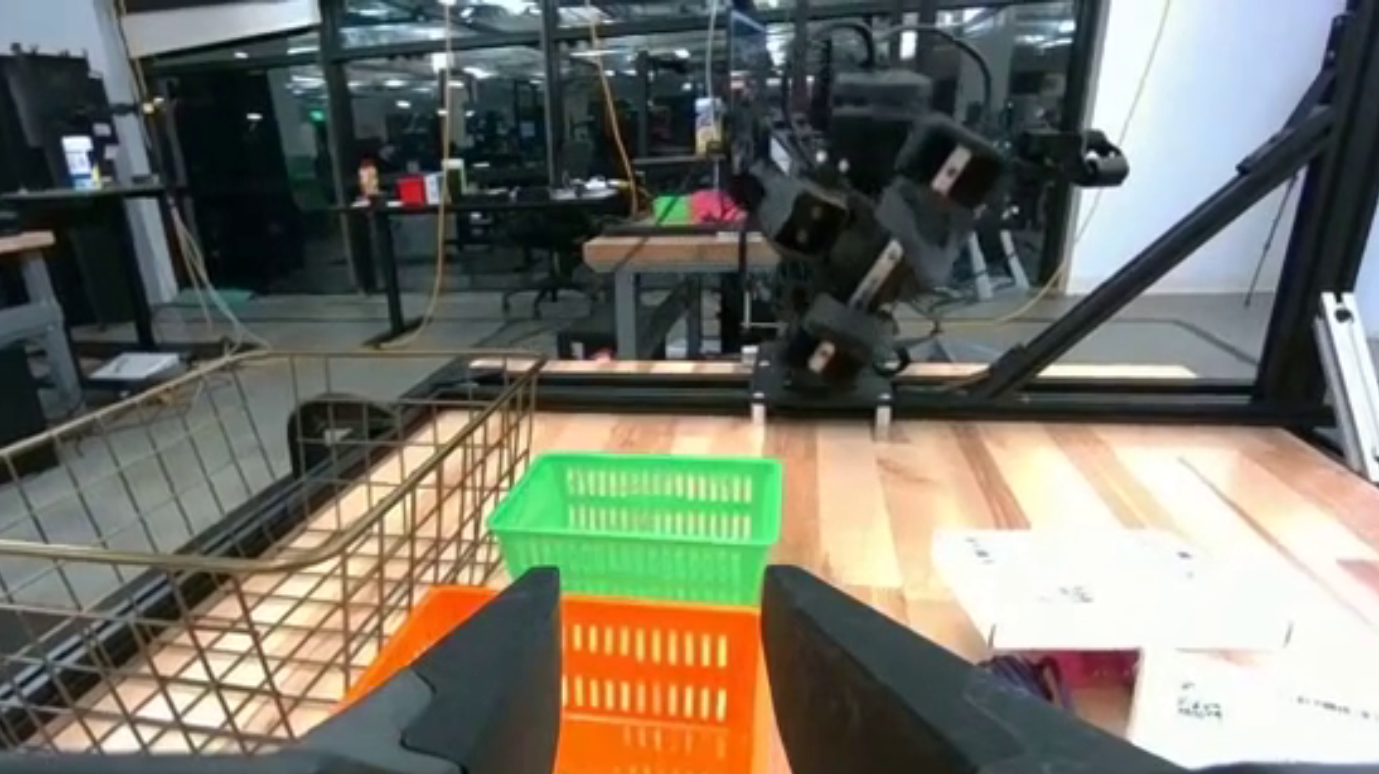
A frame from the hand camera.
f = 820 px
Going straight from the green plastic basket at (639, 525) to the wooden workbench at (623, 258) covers 1664 millimeters.
